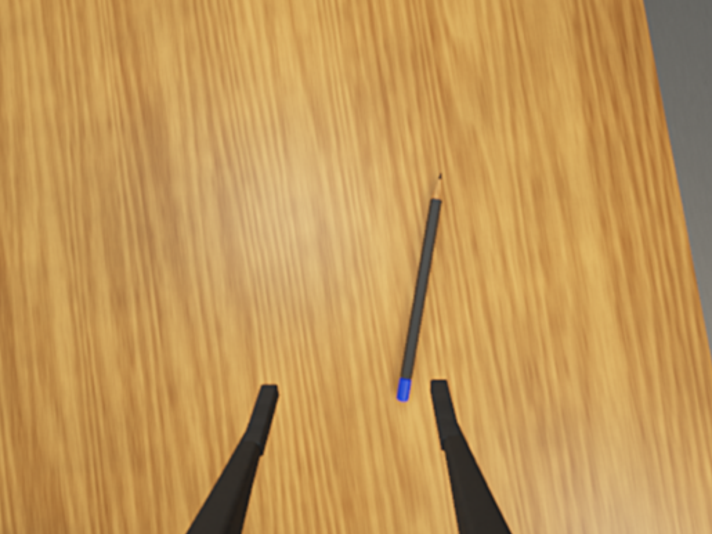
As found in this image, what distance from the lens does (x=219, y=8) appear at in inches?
11.34

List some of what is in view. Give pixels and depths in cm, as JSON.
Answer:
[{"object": "pencil", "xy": [419, 293], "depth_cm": 23.9}]

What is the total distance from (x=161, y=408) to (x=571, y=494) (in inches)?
10.22

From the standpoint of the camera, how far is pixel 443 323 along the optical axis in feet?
0.795

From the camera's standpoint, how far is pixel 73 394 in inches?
10.90

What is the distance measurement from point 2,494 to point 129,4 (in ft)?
1.138

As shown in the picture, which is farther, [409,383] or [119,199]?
[119,199]

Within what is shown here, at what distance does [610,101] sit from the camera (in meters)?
0.240

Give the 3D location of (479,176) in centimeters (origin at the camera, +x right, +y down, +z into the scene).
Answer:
(7.6, -5.5, 24.8)

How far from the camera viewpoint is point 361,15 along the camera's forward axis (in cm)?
27.1

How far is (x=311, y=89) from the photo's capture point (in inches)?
10.69

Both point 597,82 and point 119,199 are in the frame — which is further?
point 119,199

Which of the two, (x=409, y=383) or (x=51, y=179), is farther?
(x=51, y=179)

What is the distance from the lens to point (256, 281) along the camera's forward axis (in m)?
0.264

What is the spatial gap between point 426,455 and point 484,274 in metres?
0.115

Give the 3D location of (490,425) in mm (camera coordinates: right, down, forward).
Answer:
(80, 95, 232)

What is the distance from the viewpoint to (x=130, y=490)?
0.264m

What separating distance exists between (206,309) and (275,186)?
9.2cm
